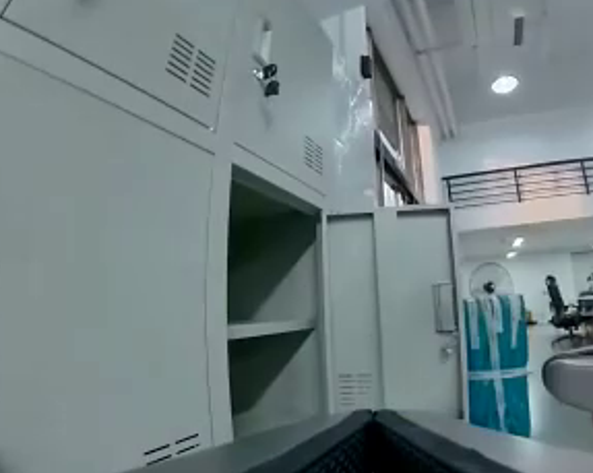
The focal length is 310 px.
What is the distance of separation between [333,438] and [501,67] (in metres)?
5.695

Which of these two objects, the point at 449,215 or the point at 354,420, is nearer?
the point at 354,420

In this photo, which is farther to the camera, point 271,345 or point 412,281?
point 271,345

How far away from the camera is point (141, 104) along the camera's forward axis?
0.302 m

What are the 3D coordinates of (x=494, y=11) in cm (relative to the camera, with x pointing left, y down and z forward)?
(-249.3, -315.8, 319.6)

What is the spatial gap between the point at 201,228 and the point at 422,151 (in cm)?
544.6

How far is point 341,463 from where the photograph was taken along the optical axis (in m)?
0.079

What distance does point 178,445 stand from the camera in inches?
10.75

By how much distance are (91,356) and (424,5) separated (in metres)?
4.941

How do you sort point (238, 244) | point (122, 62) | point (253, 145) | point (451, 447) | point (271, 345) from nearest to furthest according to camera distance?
point (451, 447)
point (122, 62)
point (253, 145)
point (271, 345)
point (238, 244)

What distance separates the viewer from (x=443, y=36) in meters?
3.885

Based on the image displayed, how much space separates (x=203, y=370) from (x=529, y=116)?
21.290 feet

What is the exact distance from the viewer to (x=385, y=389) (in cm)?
50.0

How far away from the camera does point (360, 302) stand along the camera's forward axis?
0.552 m

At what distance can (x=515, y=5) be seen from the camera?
2977mm

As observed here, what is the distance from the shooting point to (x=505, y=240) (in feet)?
14.623

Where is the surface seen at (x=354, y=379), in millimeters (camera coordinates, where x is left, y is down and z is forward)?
(-99, 261, 528)

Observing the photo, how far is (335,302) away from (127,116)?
43.9 cm

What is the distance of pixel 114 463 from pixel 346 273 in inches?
17.84

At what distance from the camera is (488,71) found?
161.77 inches

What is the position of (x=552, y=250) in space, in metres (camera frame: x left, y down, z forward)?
(-4.181, 0.179, 4.052)

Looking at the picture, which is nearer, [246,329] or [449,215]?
[246,329]

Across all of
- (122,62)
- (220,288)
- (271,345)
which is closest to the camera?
(122,62)
